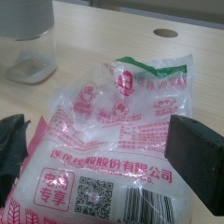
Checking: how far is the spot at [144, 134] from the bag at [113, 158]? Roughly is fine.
Best guess: 0.03 metres.
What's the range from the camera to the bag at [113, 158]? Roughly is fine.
Depth: 0.14 metres.
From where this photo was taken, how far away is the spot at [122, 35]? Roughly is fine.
The depth is 0.43 metres.
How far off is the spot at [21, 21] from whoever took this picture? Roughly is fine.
Somewhere near 0.22 metres.
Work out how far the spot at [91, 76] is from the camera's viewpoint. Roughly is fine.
About 0.20 metres from the camera.
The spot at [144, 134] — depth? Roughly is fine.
Maybe 0.16 metres.
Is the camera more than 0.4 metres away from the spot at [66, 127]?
No.
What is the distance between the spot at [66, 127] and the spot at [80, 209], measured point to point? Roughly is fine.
Somewhere around 0.07 metres.
